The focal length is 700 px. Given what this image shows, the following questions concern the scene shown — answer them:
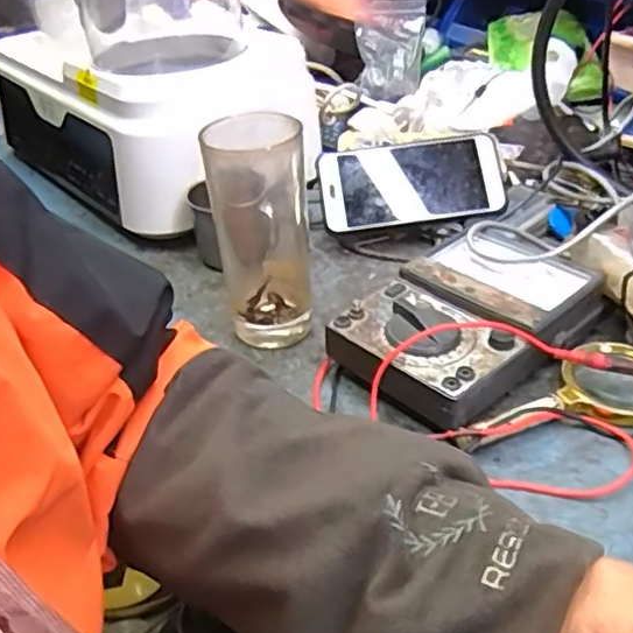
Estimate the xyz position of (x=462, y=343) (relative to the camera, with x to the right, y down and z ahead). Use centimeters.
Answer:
(9.1, 1.7, 43.6)

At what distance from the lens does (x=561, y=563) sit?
9.26 inches

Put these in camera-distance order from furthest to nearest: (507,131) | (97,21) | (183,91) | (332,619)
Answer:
(507,131) → (97,21) → (183,91) → (332,619)

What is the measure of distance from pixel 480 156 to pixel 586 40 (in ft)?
1.148

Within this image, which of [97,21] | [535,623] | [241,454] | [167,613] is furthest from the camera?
[167,613]

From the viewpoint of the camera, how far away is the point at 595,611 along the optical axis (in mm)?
230

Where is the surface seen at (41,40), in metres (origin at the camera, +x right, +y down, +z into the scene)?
(-0.323, -0.324, 0.826)

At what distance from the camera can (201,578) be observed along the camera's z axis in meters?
0.294

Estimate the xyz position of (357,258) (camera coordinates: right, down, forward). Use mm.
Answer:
(35, -50, 605)

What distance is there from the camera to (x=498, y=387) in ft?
1.396

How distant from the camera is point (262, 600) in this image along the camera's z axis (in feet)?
0.913

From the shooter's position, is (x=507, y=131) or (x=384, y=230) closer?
(x=384, y=230)

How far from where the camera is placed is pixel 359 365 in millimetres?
449

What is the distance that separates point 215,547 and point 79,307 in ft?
0.374

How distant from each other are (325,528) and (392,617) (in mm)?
40

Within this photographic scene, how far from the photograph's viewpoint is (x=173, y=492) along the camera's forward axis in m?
0.306

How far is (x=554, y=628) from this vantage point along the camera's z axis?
227 millimetres

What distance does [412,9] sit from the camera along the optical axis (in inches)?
31.82

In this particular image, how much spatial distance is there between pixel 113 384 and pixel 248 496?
3.21 inches

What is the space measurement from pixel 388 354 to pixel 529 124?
1.405ft

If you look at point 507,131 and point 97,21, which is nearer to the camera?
point 97,21

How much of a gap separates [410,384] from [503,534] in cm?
16.7

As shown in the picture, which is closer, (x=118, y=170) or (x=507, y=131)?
(x=118, y=170)
